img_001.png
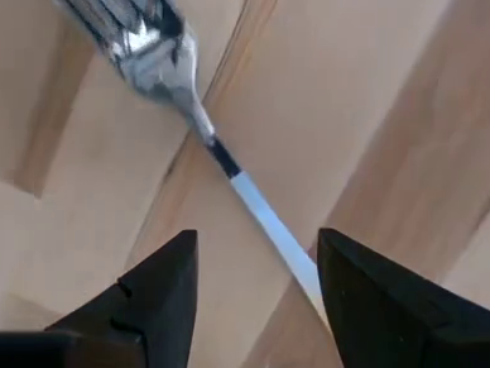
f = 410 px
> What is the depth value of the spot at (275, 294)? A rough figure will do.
14 cm.
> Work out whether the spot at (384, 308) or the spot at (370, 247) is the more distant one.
The spot at (370, 247).
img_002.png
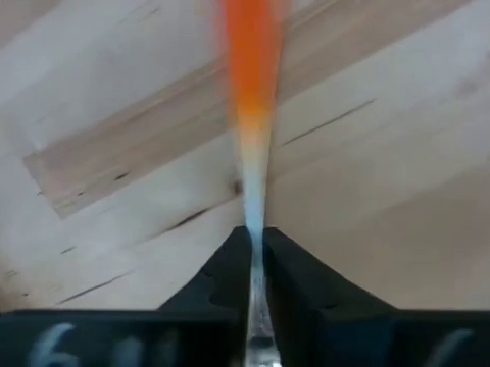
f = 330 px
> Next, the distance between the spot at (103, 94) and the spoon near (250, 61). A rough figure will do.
5 cm.
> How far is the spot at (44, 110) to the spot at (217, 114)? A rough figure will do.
6 cm.
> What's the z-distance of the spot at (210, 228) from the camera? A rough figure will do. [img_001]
14 cm.
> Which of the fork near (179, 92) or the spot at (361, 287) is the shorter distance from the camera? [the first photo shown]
The spot at (361, 287).
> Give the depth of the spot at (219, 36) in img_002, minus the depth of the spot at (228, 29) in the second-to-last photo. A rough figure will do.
-3 cm.
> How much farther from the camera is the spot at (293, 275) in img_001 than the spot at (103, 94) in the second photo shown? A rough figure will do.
4 cm.
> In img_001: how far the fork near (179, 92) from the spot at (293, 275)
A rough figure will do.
7 cm.
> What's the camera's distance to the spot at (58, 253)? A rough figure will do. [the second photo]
12 cm.
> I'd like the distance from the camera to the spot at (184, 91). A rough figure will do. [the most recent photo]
10 cm.
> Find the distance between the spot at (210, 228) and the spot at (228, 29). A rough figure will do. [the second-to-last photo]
6 cm.
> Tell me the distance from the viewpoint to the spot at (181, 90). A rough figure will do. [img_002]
10 cm.
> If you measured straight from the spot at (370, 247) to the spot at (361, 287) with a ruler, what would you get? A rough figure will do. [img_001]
6 cm.
